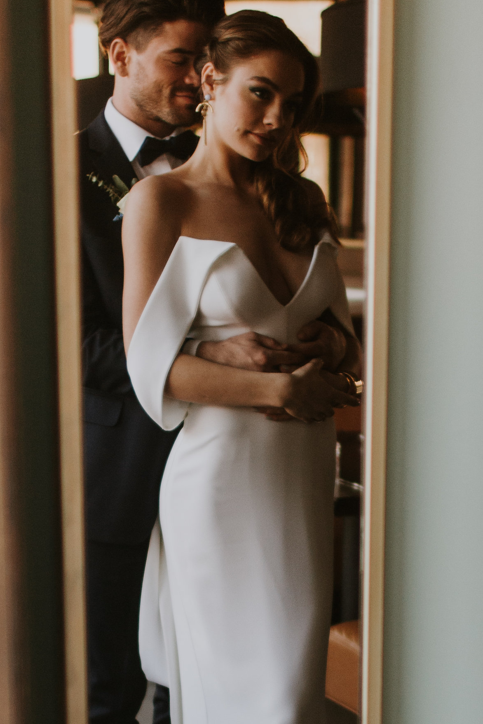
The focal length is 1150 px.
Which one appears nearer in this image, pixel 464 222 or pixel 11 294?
pixel 11 294

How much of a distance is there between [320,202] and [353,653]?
470mm

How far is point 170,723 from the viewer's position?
3.76ft

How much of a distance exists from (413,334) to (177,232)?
0.28 meters

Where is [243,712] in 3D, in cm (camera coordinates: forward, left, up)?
(118, 0, -37)

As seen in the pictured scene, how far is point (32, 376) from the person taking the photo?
42.4 inches

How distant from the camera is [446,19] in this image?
3.93 feet

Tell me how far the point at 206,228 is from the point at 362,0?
0.90 ft

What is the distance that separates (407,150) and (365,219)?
0.30 feet

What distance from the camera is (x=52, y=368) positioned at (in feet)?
3.55

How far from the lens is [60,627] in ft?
3.58

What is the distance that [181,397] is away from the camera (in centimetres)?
114

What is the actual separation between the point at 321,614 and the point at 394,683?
112 mm

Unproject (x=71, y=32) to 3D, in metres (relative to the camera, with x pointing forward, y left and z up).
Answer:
(1.05, 0.15, 0.29)

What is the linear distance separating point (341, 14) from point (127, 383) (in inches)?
16.5

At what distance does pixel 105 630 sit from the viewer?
1.11 meters

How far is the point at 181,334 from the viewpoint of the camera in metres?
1.13

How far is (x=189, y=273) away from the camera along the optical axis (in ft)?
3.71

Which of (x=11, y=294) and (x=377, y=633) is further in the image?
(x=377, y=633)

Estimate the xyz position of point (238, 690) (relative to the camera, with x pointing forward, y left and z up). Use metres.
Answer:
(1.18, 0.00, -0.34)
